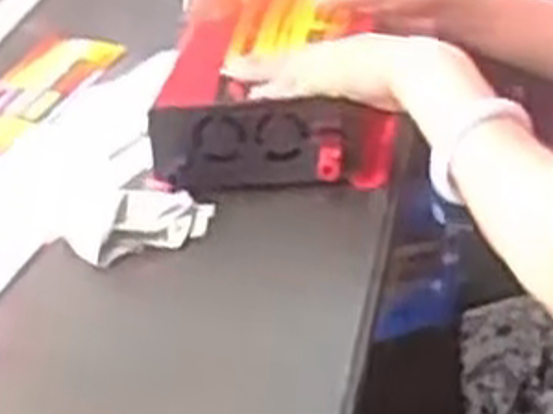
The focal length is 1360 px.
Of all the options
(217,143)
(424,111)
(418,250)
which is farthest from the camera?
(418,250)

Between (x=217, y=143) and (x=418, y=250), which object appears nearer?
(x=217, y=143)

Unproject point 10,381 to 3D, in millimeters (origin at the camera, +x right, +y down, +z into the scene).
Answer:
(-142, 94, 728)

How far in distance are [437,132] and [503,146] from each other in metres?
0.038

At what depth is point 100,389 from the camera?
0.715m

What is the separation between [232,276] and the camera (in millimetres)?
819

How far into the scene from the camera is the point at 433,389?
1.073 metres

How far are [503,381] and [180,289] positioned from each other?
302 mm

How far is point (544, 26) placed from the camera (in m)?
1.004

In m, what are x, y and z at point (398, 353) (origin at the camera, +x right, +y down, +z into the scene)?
(0.096, 0.116, 1.064)

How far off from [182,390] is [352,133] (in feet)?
0.790

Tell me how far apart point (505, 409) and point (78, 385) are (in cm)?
38.0

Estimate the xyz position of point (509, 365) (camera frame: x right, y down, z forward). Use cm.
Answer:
(17.3, 11.7, 99.6)

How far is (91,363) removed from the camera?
0.739m

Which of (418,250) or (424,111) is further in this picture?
(418,250)

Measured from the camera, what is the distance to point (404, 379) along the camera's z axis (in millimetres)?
1073

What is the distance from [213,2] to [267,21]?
136 millimetres

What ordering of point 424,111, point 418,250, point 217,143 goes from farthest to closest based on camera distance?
point 418,250 > point 217,143 > point 424,111

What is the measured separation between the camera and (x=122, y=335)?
762 millimetres

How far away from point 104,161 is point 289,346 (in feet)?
0.871

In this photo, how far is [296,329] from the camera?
753 mm

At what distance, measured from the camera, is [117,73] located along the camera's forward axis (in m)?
1.102
